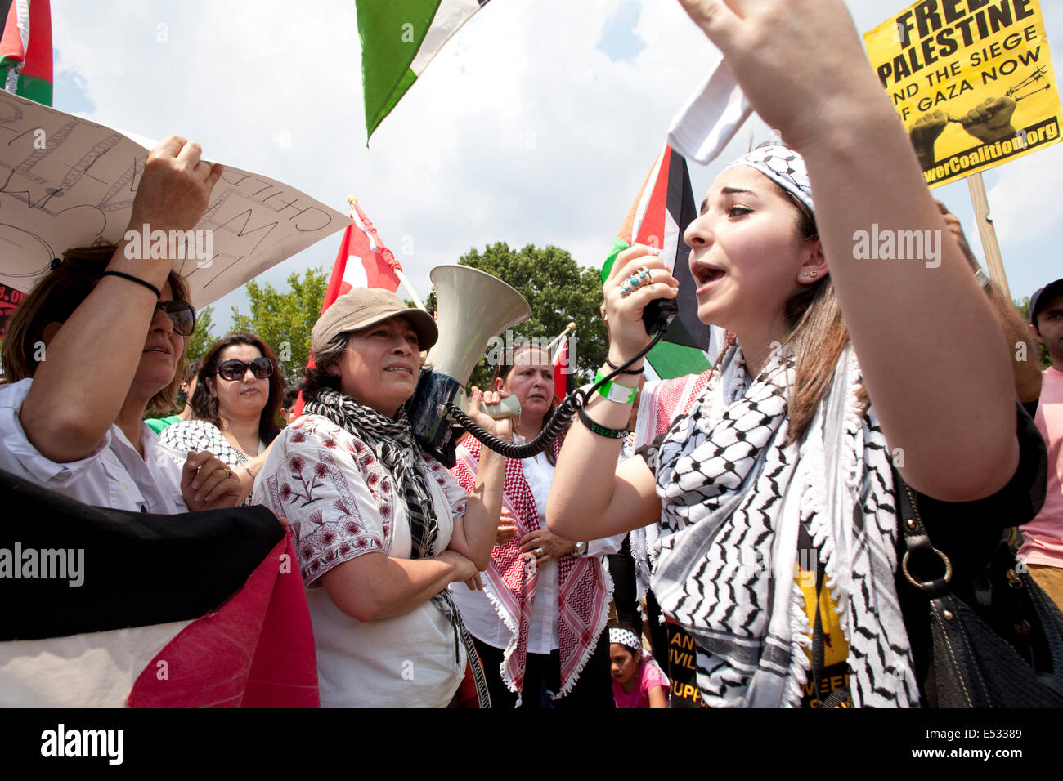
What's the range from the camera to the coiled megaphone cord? Around 1.25 metres
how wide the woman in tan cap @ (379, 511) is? Around 0.43 metres
